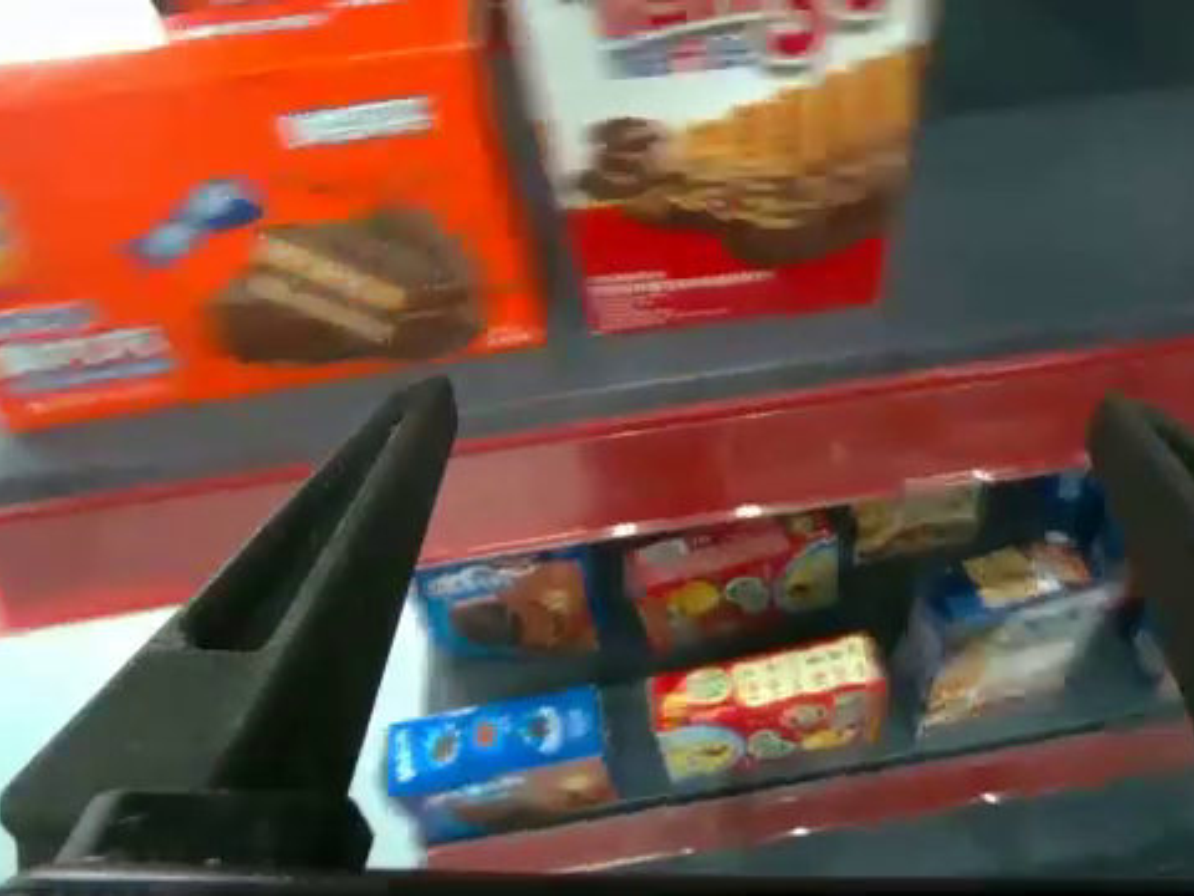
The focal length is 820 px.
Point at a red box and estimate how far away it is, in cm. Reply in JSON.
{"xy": [769, 708], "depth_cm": 49.5}
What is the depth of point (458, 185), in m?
0.21
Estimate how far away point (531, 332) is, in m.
0.26
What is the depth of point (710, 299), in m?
0.25
